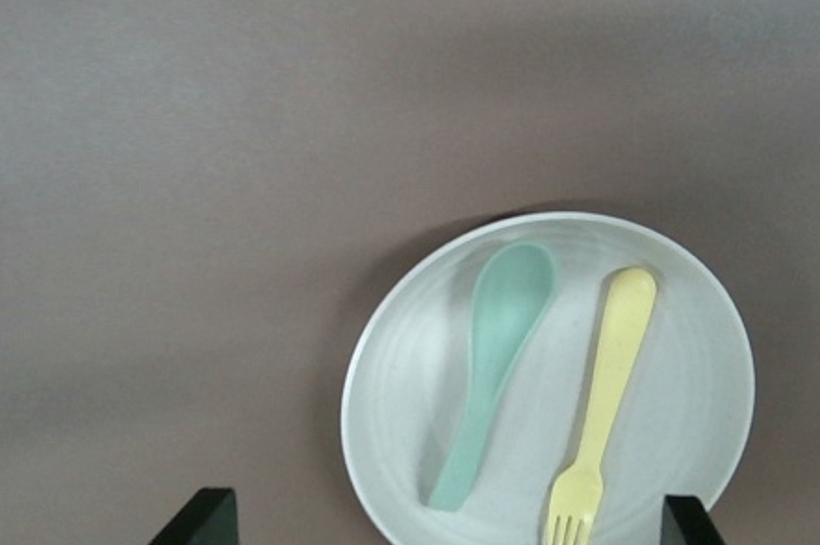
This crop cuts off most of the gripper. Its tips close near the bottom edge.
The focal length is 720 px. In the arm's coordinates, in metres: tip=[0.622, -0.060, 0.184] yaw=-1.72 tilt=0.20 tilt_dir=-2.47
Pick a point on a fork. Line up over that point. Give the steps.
Fork: at (577, 488)
Spot straight below the gripper: (417, 312)
Error right in the image ≈ 0.079 m
Error up in the image ≈ -0.099 m
Image right, in the arm's axes = (cos(yaw), sin(yaw)) = (cos(-1.72), sin(-1.72)) = (-0.149, -0.989)
Image up, in the arm's axes = (-sin(yaw), cos(yaw)) = (0.989, -0.149)
Move = error right × image right + error up × image up = 0.079 × (-0.149, -0.989) + (-0.099) × (0.989, -0.149) = (-0.110, -0.063) m
Goal = tip + move = (0.622, -0.060) + (-0.110, -0.063) = (0.512, -0.123) m
Length of the move = √((-0.110)² + (-0.063)²) = 0.127 m
Lined up already (within 0.02 m)? 0.127 ≥ 0.02, so no
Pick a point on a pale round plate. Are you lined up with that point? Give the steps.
Pale round plate: at (685, 414)
Spot straight below the gripper: (417, 312)
Error right in the image ≈ 0.136 m
Error up in the image ≈ -0.063 m
Image right, in the arm's axes = (cos(yaw), sin(yaw)) = (cos(-1.72), sin(-1.72)) = (-0.149, -0.989)
Image up, in the arm's axes = (-sin(yaw), cos(yaw)) = (0.989, -0.149)
Move = error right × image right + error up × image up = 0.136 × (-0.149, -0.989) + (-0.063) × (0.989, -0.149) = (-0.083, -0.125) m
Goal = tip + move = (0.622, -0.060) + (-0.083, -0.125) = (0.539, -0.185) m
Length of the move = √((-0.083)² + (-0.125)²) = 0.150 m
Lined up (within 0.02 m)? 0.150 ≥ 0.02, so no
